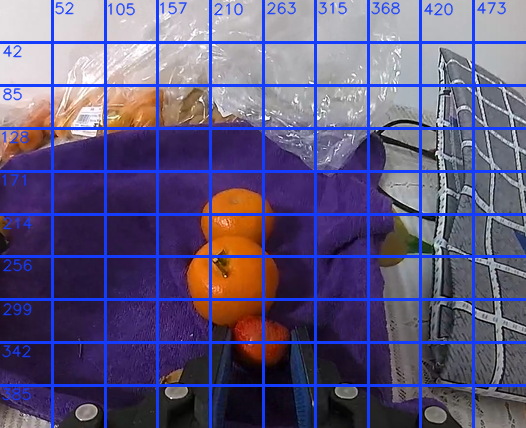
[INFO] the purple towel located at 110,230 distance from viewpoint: 19cm
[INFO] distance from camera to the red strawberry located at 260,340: 11cm
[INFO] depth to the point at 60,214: 21cm
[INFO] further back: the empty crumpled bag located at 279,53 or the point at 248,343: the empty crumpled bag located at 279,53
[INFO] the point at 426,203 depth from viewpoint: 21cm
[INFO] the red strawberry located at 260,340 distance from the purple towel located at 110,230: 14cm
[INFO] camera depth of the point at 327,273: 15cm
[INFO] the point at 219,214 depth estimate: 16cm
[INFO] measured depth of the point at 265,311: 13cm
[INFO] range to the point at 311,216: 18cm
